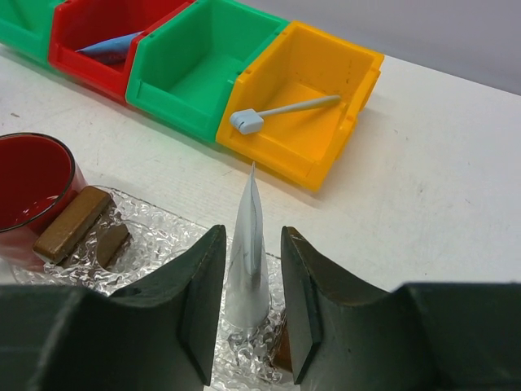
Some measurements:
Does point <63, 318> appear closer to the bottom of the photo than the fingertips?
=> yes
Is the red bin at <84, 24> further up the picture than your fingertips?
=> yes
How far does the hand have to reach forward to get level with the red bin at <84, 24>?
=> 33.9 cm
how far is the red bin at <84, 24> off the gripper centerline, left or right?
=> left: 21.7 cm
